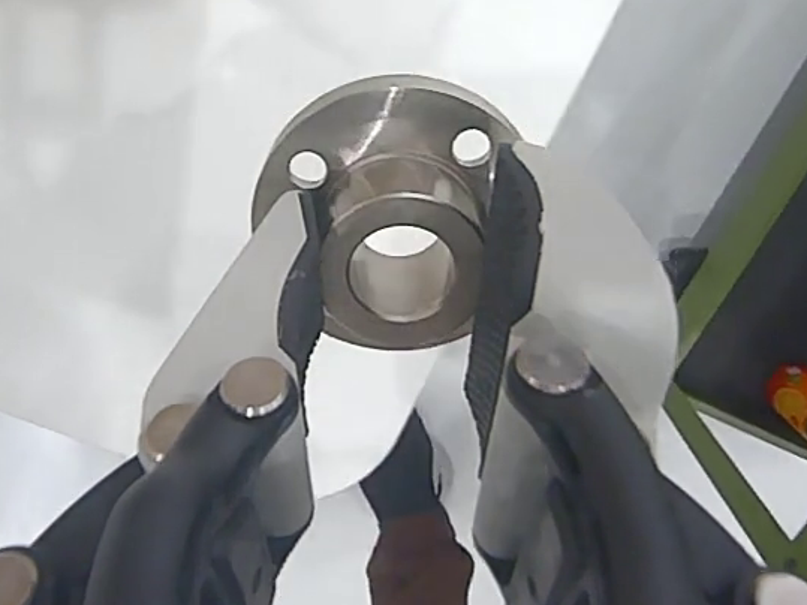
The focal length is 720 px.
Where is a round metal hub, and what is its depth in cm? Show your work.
Position in the image: (400, 162)
Opposite edges: (343, 339), (408, 74)
Apparent span = sqrt((408 - 343)**2 + (339 - 74)**2) = 273 px
Physical span ~ 4.9 cm
Depth = focal length * physical span / apparent span = 720 * 4.9 / 273 = 12.9 cm
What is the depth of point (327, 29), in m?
0.226
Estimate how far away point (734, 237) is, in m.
0.791
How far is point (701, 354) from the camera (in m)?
0.804
